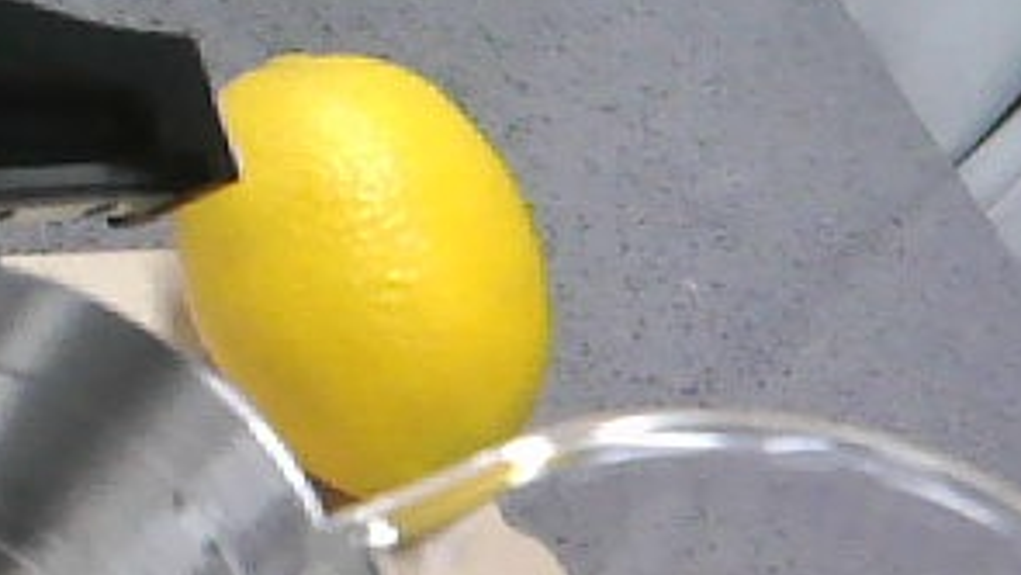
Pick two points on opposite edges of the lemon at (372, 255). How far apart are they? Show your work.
Physical span ≈ 6.1 cm
Opposite edges: (203, 335), (517, 188)
Span in pixels = √((517 − 203)² + (335 − 188)²) = 347 px
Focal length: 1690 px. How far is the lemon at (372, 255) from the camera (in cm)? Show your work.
Distance from the camera = focal length × physical span ÷ span in pixels = 1690 × 6.1 ÷ 347 = 29.7 cm
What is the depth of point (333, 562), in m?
0.111
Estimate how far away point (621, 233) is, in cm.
47.4
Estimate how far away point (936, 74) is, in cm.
63.9
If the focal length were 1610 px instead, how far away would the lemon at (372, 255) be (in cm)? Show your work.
Distance from the camera = focal length × physical span ÷ span in pixels = 1610 × 6.1 ÷ 347 = 28.3 cm
